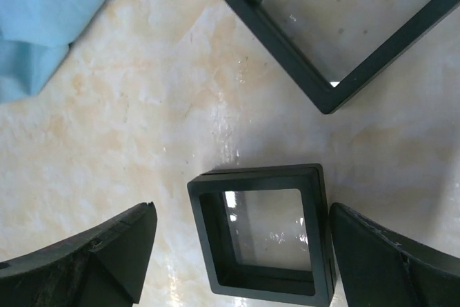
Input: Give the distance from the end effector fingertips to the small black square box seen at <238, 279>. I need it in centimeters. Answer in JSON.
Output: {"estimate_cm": 5.2}
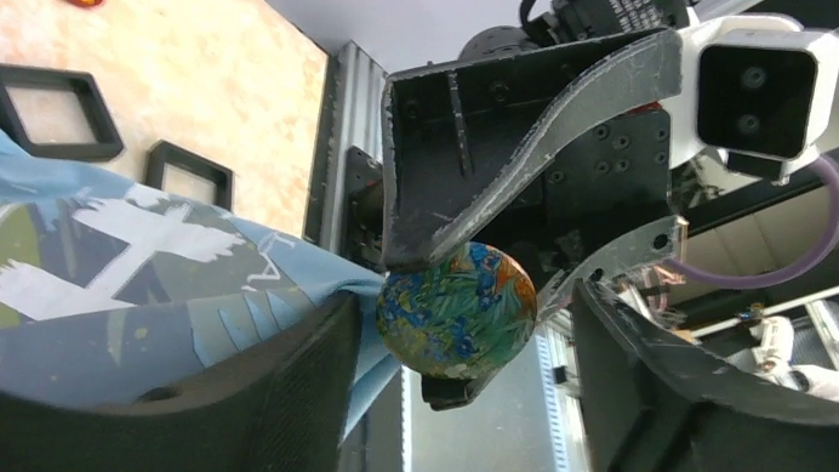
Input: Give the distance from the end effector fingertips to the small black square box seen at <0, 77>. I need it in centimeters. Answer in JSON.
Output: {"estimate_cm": 41.6}
